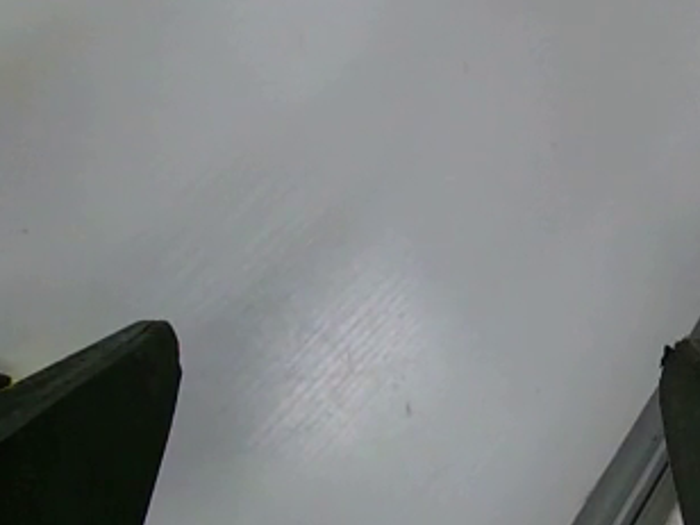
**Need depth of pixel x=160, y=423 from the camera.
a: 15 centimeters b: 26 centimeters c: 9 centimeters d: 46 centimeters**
a

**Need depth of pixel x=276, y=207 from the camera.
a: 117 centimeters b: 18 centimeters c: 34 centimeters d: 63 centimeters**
c

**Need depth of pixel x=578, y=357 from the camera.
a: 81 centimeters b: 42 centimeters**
b

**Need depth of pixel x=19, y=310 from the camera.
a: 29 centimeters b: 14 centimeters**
a

